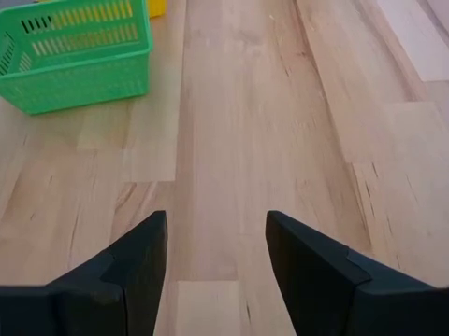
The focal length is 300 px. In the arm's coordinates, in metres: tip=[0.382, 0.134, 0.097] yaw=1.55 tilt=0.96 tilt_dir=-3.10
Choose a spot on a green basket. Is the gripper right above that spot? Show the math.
Green basket: at (60, 79)
Where the gripper would land: (222, 292)
Offset right in the image ≈ -0.130 m
Offset up in the image ≈ 0.165 m
Image right, in the arm's axes = (cos(yaw), sin(yaw)) = (cos(1.55), sin(1.55)) = (0.021, 1.000)
Image up, in the arm's axes = (-sin(yaw), cos(yaw)) = (-1.000, 0.021)
Move = offset right × image right + offset up × image up = -0.130 × (0.021, 1.000) + 0.165 × (-1.000, 0.021) = (-0.168, -0.127) m
New position = tip + move = (0.382, 0.134) + (-0.168, -0.127) = (0.214, 0.007) m
Distance to move = √((-0.168)² + (-0.127)²) = 0.211 m
Lined up (within 0.02 m)? 0.211 ≥ 0.02, so no
